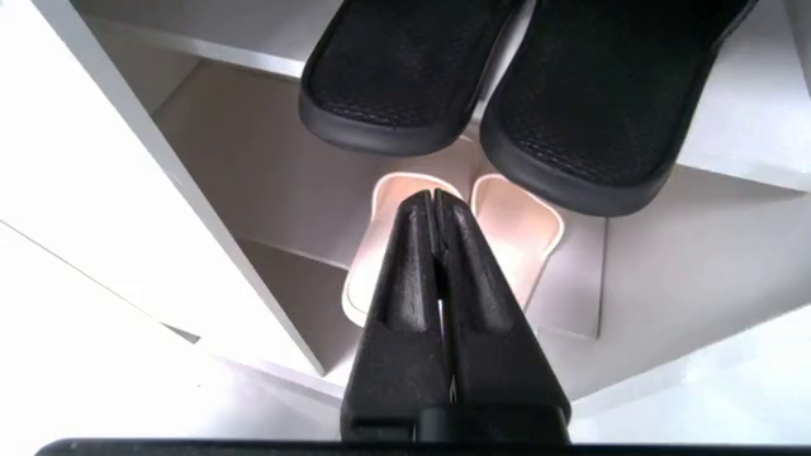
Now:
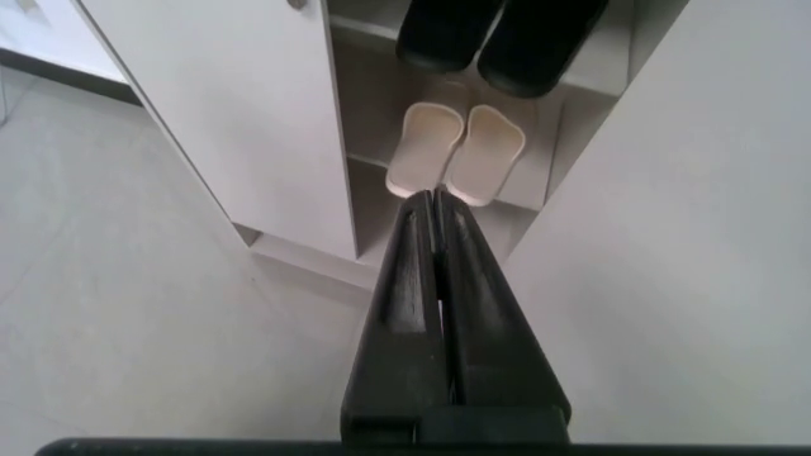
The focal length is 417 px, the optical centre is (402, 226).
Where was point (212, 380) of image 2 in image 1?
out of view
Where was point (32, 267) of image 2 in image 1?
out of view
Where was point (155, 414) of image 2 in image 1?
out of view
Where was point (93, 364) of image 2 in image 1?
out of view
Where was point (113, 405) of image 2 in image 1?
out of view
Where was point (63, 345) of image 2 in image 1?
out of view
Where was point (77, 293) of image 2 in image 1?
out of view
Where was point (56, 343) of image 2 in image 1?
out of view
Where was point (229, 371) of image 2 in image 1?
out of view
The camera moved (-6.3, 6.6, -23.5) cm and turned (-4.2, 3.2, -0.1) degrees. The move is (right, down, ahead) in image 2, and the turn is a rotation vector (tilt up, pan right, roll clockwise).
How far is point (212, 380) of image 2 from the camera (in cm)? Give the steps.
In image 1: out of view, so can't triangulate
Depth: about 93.5 cm
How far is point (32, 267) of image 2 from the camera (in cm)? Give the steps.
In image 1: out of view, so can't triangulate
Depth: about 109.9 cm
